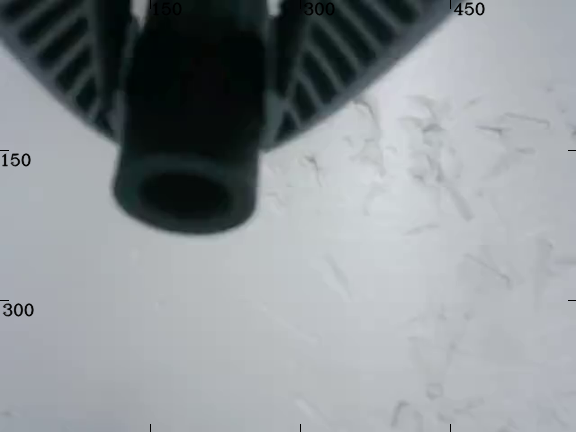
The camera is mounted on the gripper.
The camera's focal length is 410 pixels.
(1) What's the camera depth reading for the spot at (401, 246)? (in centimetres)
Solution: 20.9
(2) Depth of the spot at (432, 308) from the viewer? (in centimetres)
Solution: 21.4
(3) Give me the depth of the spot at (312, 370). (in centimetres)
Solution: 22.3
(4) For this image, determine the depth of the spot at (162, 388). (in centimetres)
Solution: 23.2
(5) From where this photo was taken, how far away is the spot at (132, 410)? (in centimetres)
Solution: 23.6
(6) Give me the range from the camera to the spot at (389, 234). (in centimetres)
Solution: 20.8
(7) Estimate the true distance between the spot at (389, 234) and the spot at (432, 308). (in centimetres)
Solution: 4.6
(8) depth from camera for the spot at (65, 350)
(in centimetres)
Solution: 23.3
